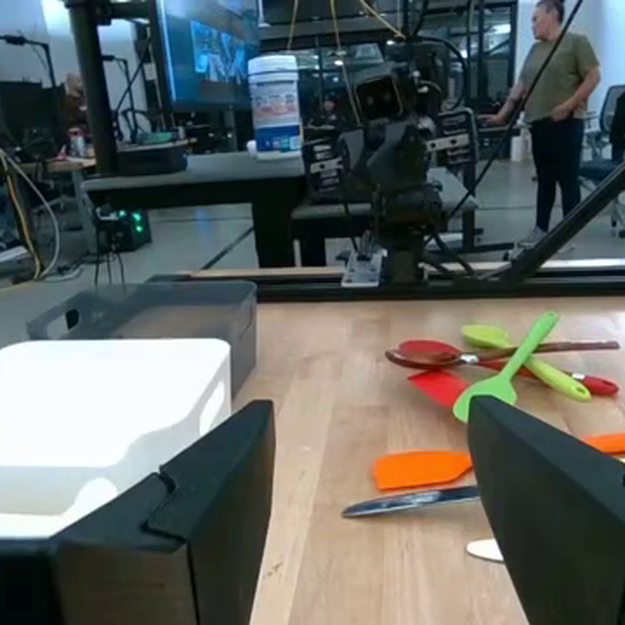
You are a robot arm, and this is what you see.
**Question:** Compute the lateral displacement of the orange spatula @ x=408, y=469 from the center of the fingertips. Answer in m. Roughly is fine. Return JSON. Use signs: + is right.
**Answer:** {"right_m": 0.05}

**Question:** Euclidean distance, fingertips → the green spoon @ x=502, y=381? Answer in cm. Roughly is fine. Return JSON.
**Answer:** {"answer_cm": 37}

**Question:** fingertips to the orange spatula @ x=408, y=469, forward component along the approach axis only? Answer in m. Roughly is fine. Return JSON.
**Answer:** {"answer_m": 0.23}

